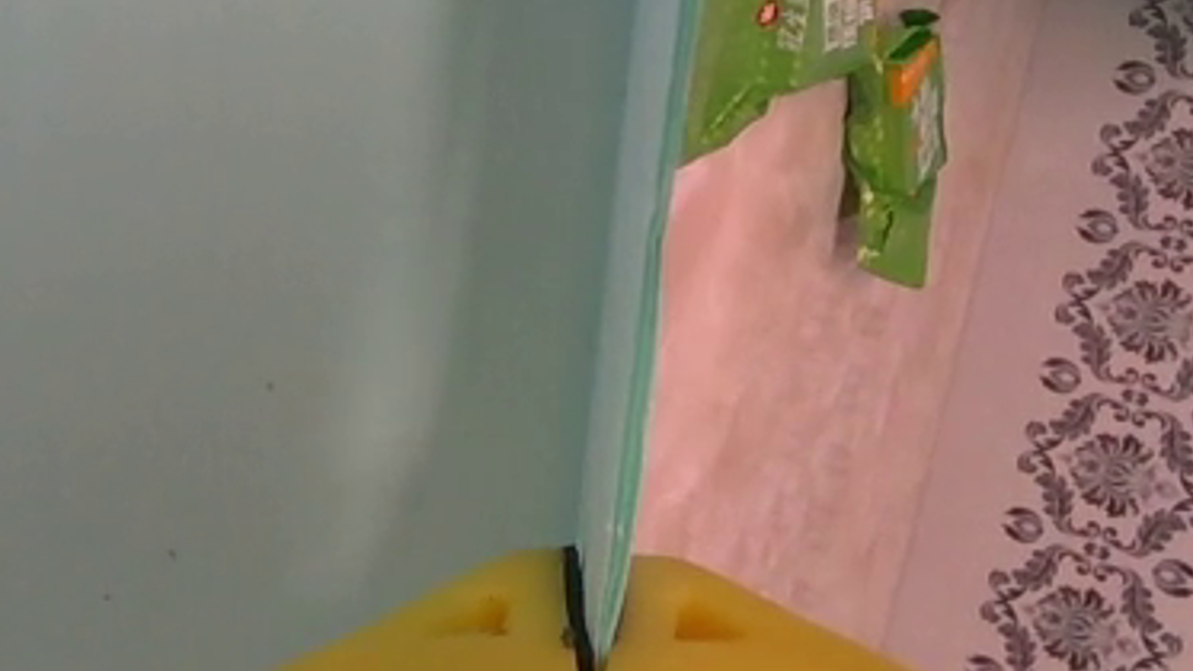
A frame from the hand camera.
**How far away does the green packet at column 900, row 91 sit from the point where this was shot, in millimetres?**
353mm

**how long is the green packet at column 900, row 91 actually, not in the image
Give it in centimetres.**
7.5cm

